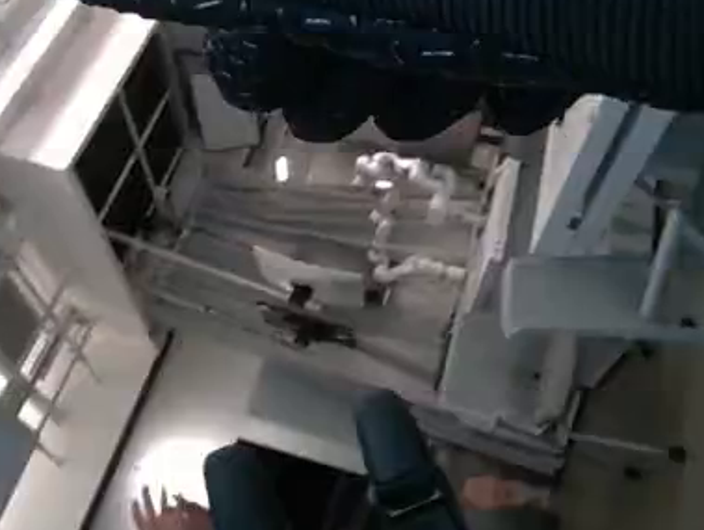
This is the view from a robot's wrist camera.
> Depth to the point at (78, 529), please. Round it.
4.1 meters
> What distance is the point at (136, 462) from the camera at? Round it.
4.2 meters
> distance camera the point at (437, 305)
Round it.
4.3 meters
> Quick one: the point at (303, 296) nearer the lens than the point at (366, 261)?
yes
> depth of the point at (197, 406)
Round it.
4.4 meters
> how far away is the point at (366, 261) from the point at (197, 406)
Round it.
1.3 meters
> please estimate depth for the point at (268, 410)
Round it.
4.3 meters
